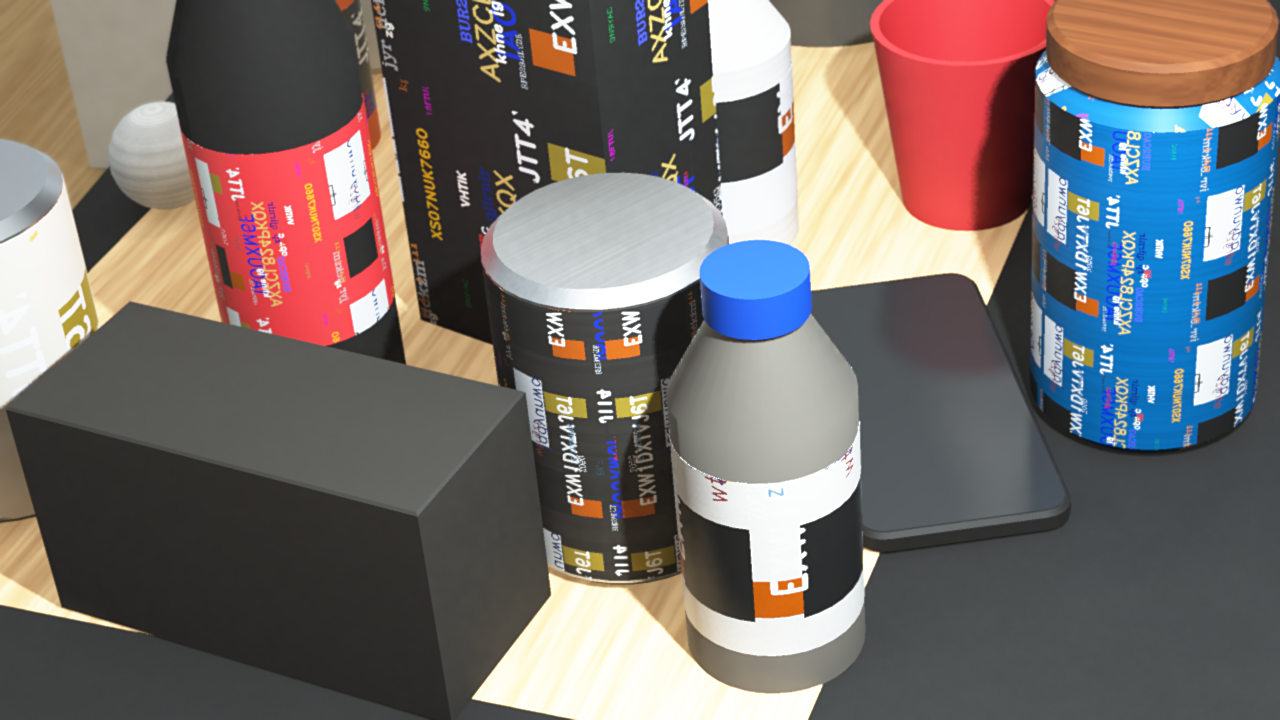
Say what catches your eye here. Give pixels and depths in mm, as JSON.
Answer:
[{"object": "phone", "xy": [939, 416], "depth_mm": 786}, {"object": "ball", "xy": [151, 157], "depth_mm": 926}]

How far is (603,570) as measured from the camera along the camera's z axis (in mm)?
733

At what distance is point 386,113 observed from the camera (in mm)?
1008

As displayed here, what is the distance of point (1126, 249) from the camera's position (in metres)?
0.73

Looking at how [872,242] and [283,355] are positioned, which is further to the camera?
[872,242]

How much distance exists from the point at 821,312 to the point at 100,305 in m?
0.28

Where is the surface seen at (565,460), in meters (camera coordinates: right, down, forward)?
(-0.022, 0.030, 0.712)

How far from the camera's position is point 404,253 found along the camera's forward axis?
91.3 cm

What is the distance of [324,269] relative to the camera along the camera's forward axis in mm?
777

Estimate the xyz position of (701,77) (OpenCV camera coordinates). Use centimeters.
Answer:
(2.1, -9.6, 80.6)

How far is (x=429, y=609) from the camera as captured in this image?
0.67 m

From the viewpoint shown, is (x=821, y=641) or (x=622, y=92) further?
(x=622, y=92)

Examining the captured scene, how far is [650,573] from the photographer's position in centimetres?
73.3

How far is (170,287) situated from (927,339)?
292 mm

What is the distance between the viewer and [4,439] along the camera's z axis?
76.9 centimetres

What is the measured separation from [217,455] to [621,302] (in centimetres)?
12.4

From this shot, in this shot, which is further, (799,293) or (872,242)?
(872,242)

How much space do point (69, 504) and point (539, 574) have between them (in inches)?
5.67
